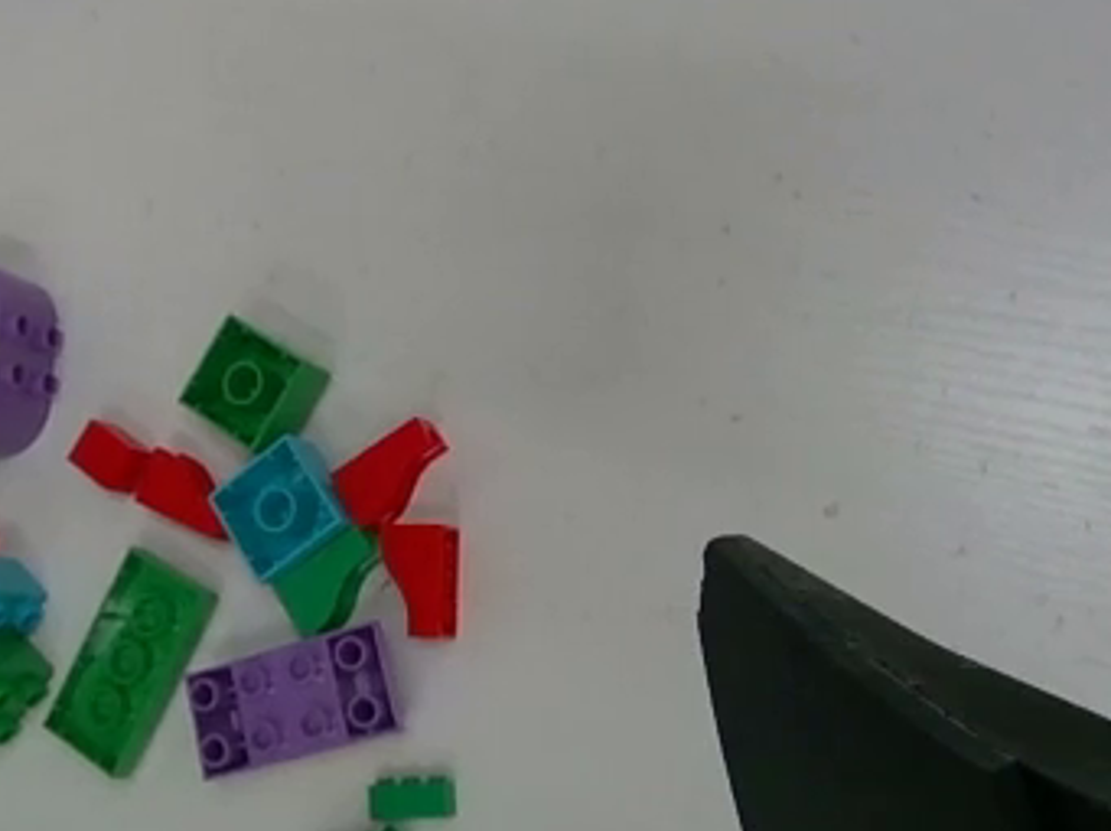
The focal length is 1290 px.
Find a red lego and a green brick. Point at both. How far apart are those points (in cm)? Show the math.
Red lego: at (376, 483), depth ≈ 37.2 cm
Green brick: at (144, 637), depth ≈ 39.6 cm
Gap in the image plane ≈ 8.6 cm
Depth gap = 39.6 - 37.2 = 2.4 cm
Total distance = √(gap in the image plane² + depth gap²) = √(8.6² + 2.4²) = 8.9 cm
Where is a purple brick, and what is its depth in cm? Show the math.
Position in the image: (294, 702)
Opposite edges: (197, 726), (390, 675)
Size in pixels = √((390 - 197)² + (726 - 675)²) = 200 px
Actual size ≈ 6.0 cm
Depth = focal length · actual size / size in pixels = 1290 · 6.0 / 200 = 38.7 cm
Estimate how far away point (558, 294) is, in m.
0.376
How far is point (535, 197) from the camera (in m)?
0.385
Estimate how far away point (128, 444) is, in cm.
41.2
